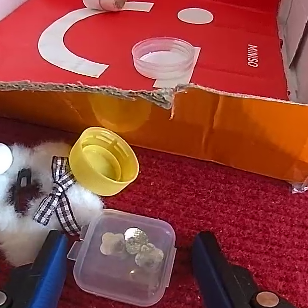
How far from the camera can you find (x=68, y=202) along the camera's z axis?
12.0 centimetres

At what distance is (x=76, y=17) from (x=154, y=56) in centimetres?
9.9

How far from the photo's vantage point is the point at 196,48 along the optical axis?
0.219 meters

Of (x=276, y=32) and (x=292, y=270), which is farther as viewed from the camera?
(x=276, y=32)

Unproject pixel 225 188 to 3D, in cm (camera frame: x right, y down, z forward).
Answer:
(3.4, 1.6, 14.4)

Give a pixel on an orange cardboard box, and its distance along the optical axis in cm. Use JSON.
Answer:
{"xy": [232, 136], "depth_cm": 12.2}

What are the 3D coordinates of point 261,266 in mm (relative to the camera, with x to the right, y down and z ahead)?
(46, 47, 119)

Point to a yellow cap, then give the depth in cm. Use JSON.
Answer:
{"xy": [103, 161], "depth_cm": 13.5}

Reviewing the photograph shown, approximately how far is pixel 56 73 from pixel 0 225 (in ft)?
0.368

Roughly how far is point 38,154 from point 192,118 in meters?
0.071

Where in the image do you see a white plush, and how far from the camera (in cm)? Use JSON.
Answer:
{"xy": [31, 201], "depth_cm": 12.2}

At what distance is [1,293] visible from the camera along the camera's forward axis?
0.072 metres

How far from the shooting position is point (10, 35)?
23.2 cm

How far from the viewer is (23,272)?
0.279 feet

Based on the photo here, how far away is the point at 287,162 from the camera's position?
0.429 feet

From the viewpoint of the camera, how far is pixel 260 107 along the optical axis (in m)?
0.102

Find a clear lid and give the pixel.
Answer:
(164, 56)

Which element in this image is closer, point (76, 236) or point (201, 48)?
point (76, 236)

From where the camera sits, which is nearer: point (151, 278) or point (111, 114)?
point (151, 278)

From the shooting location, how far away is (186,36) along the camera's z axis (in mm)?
233

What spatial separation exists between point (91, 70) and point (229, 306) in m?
0.166
